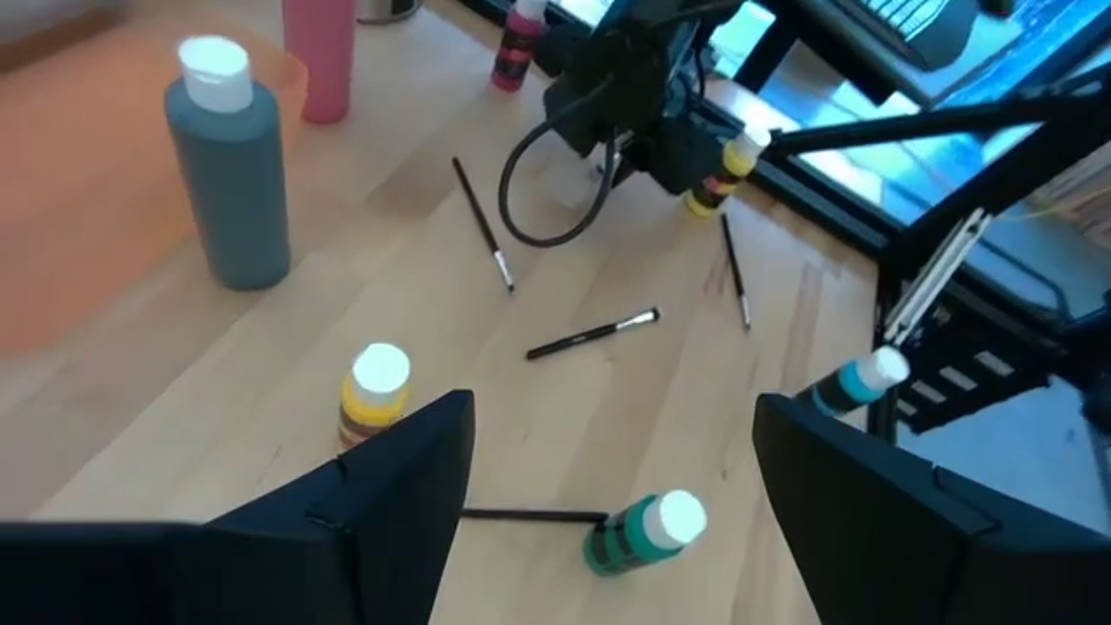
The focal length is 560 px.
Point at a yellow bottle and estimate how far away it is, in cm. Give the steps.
Location: (750, 141)
Edge pixels: (693, 212), (761, 129)
Apparent size = √((761 − 693)² + (212 − 129)²) = 107 px
Physical size ≈ 10.0 cm
Depth = focal length × physical size / apparent size = 560 × 10.0 / 107 = 52.3 cm
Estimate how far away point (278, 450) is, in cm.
32.8
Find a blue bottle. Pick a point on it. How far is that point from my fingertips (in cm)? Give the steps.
Where the fingertips would meet: at (612, 416), depth ≈ 11.0 cm
Blue bottle: at (221, 106), depth ≈ 26.0 cm
Forward = object depth − fingertip depth = 26.0 − 11.0 = 15.0 cm
Right of the fingertips ≈ -16.9 cm
Down from the fingertips ≈ -11.8 cm
Distance = √(forward² + right² + down²) = √(15.0² + (-16.9)² + (-11.8)²) = 25.5 cm
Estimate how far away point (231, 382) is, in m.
0.338
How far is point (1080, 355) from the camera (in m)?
0.633
